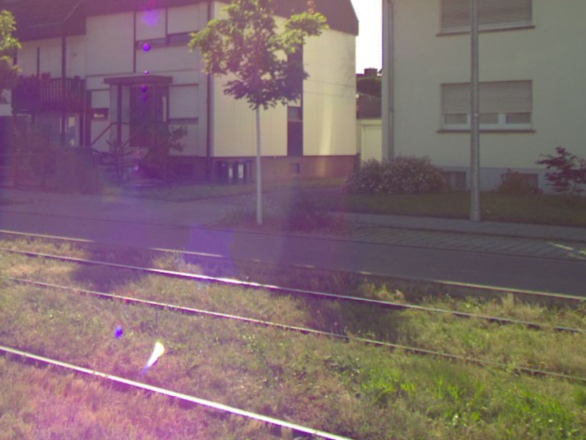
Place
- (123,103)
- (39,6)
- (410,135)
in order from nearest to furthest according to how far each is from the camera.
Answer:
(410,135) < (123,103) < (39,6)

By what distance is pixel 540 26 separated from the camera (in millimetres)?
21706

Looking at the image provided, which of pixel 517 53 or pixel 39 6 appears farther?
pixel 39 6

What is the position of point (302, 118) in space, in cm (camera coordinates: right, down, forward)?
(32, -393, 3221)

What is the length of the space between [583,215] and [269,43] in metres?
6.49

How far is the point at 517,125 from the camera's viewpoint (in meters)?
22.4

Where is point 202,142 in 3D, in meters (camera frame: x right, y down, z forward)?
(-3.07, -2.56, 27.09)

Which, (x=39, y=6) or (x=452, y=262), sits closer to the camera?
(x=452, y=262)

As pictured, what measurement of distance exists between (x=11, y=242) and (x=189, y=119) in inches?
665

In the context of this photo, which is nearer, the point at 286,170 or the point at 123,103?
the point at 123,103

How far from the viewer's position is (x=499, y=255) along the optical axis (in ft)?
38.6

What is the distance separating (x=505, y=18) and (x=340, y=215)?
31.8ft

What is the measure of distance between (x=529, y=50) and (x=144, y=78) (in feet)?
39.3

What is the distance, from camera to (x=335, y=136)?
3482cm

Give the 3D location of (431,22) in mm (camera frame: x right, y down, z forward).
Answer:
(3789, -5393, 23037)

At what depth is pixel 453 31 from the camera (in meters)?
22.8

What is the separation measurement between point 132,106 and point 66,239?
1823 cm

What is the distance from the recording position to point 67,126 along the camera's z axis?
3003 centimetres

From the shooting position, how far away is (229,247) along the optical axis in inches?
450

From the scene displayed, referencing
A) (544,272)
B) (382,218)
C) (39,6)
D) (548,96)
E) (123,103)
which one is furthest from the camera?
(39,6)

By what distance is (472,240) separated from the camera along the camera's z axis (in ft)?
44.0

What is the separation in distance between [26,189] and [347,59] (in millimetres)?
17133

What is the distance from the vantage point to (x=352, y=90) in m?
36.2
